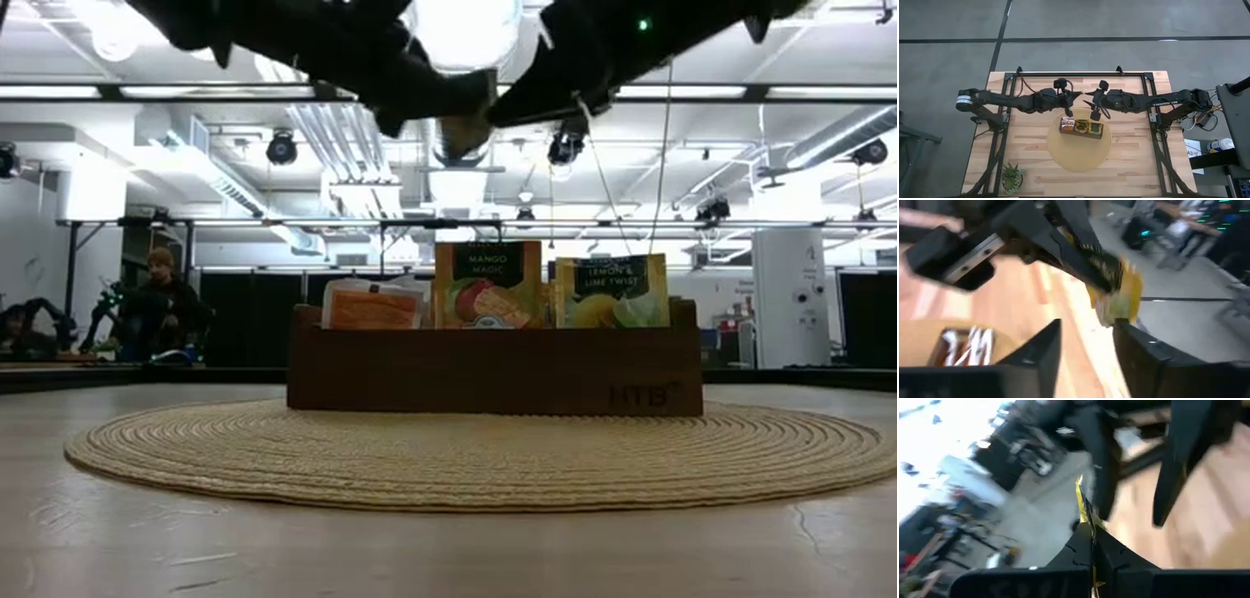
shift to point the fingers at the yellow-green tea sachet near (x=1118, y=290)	right 1.6 cm and up 2.3 cm
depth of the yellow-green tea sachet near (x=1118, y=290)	10.5 cm
